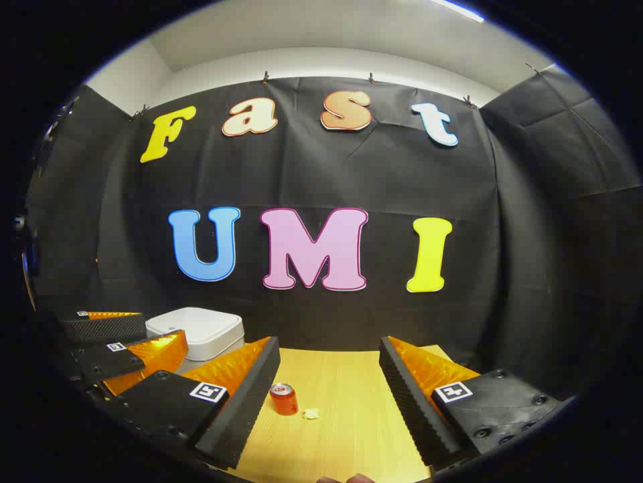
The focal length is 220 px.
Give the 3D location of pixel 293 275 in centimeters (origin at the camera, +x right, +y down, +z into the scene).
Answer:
(-9.5, 13.1, 72.2)

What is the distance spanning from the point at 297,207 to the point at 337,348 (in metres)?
0.62

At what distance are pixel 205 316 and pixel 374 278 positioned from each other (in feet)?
1.79

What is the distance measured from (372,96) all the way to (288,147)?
0.51m

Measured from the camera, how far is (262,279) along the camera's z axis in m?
0.73

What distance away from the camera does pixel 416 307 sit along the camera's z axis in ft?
2.38

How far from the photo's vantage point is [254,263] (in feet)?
2.38

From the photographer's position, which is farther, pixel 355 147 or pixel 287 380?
pixel 355 147

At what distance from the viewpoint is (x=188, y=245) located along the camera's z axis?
2.293 ft

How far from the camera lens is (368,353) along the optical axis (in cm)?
74.8

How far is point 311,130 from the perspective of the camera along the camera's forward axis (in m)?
0.73

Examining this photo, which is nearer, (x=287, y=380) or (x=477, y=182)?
(x=287, y=380)

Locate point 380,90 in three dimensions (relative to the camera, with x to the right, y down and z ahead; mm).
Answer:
(279, -820, 751)

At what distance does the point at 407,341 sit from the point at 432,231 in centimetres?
51.1

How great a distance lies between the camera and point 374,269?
71.4 centimetres

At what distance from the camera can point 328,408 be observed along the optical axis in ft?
1.41

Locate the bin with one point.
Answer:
[197, 331]
